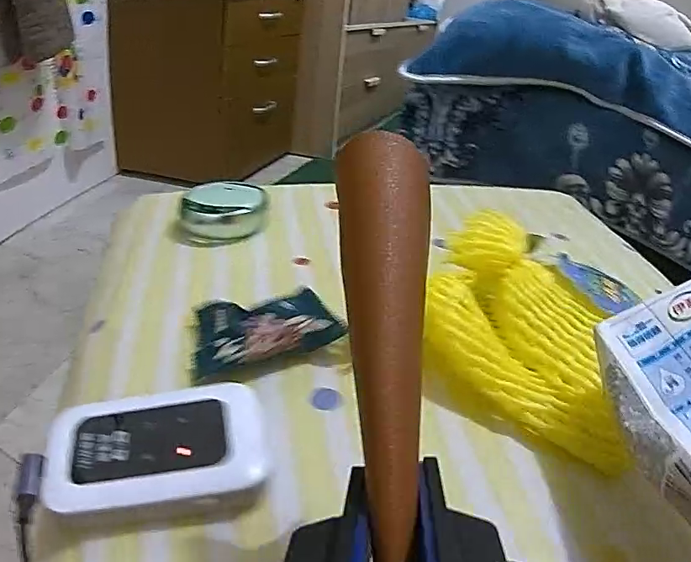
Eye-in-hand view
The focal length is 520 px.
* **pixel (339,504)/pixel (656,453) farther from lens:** pixel (339,504)
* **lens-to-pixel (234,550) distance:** 0.17 m
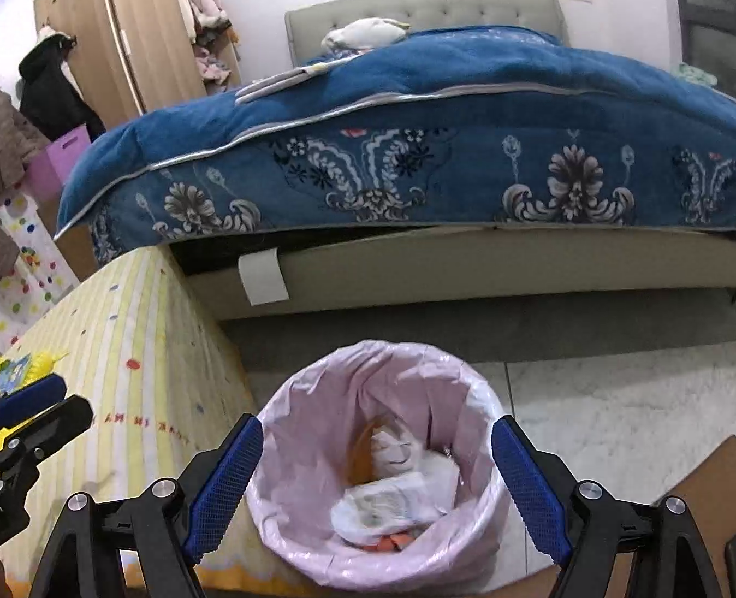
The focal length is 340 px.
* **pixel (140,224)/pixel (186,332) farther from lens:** pixel (140,224)
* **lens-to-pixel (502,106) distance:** 0.35 m
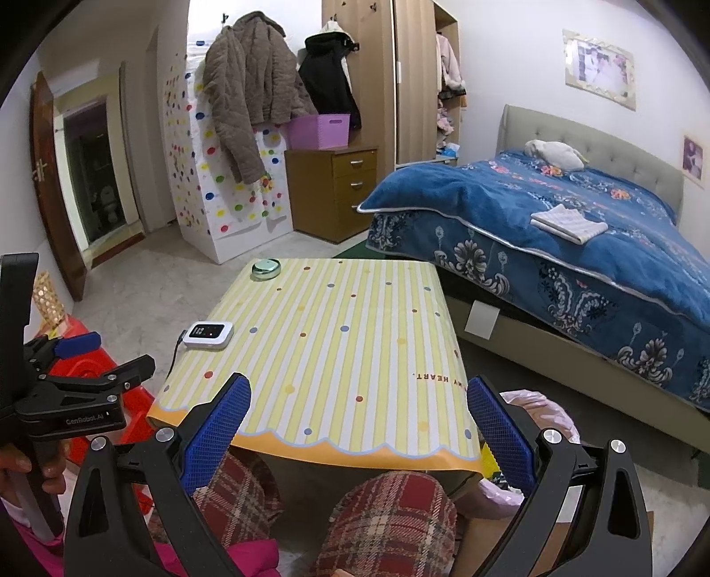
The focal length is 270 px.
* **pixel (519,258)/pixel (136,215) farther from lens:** pixel (136,215)
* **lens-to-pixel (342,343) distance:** 0.44 m
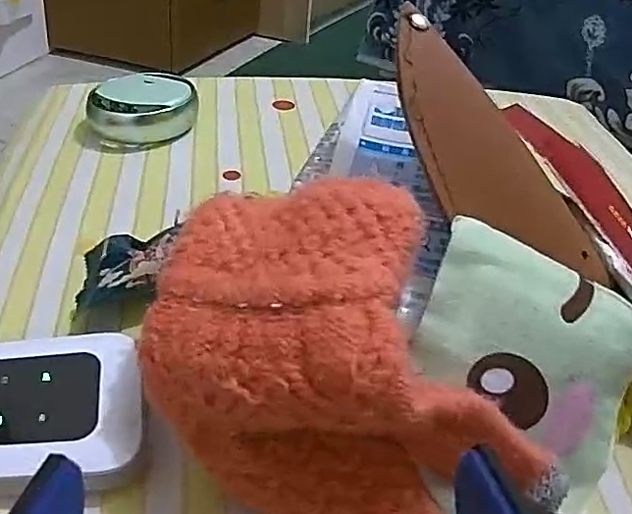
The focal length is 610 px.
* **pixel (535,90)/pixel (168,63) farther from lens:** pixel (168,63)
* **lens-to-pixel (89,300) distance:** 0.23 m
